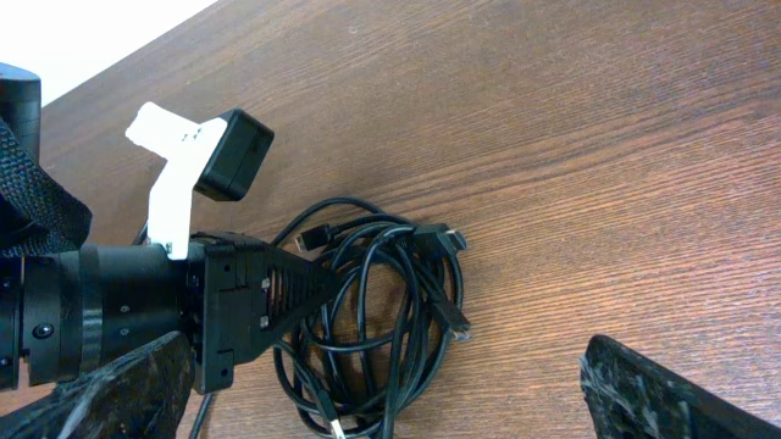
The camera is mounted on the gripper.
How much do the fingers need to go left or right to get in line with the small connector at (441,242)? (Unit: m) Positive means left. -> -0.031
Estimate how much forward motion is left before the fingertips draw even with the small connector at (441,242). (Unit: m) -> 0.138
